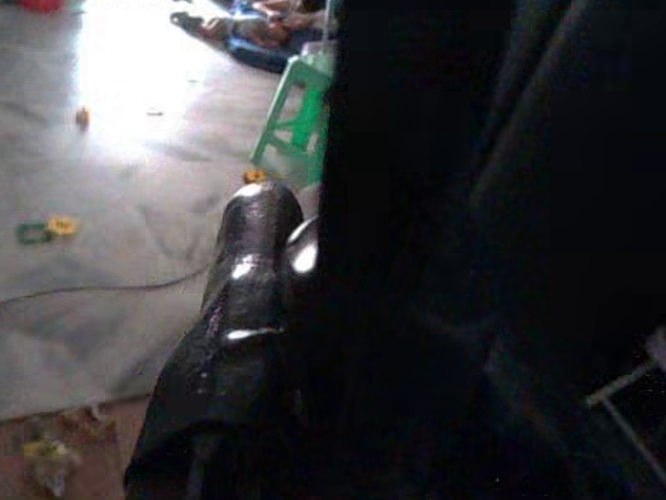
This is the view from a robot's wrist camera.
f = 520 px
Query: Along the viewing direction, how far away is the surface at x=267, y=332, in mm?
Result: That's 63 mm.
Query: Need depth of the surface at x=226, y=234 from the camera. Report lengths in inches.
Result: 3.4 in from the camera.
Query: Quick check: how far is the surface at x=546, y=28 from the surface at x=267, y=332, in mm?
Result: Somewhere around 969 mm.
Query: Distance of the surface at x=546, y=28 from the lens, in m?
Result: The surface at x=546, y=28 sits about 0.873 m away.
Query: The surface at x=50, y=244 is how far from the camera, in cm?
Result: The camera is 125.2 cm from the surface at x=50, y=244.
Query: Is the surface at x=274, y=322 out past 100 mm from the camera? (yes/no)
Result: No
